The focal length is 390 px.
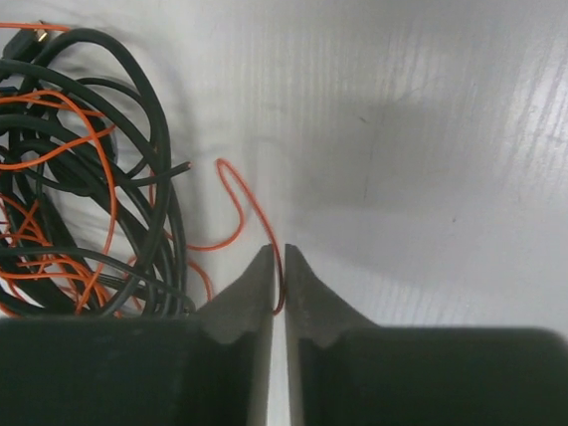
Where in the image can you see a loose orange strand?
[254,204]

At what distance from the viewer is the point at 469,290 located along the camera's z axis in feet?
0.483

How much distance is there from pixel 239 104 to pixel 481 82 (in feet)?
0.293

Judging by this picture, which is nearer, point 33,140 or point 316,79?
point 316,79

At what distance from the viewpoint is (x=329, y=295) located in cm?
9.6

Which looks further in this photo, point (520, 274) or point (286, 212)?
point (286, 212)

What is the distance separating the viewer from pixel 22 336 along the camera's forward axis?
3.3cm

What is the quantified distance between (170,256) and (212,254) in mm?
22

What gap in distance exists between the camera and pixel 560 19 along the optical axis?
0.111 m

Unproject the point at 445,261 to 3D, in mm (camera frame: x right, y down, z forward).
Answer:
(61, 18, 147)

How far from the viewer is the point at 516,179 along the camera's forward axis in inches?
5.07

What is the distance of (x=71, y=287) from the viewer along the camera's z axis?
0.224 m

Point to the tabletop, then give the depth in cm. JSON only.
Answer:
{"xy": [439, 117], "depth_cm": 13.2}

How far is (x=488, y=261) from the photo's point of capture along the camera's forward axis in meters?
0.141

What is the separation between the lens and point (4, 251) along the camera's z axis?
18.7 centimetres

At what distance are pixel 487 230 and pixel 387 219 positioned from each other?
3.5cm

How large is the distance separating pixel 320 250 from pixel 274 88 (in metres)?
0.069

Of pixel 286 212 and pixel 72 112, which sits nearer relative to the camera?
pixel 286 212

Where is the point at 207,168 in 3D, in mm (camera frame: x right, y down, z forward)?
(-35, -20, 176)
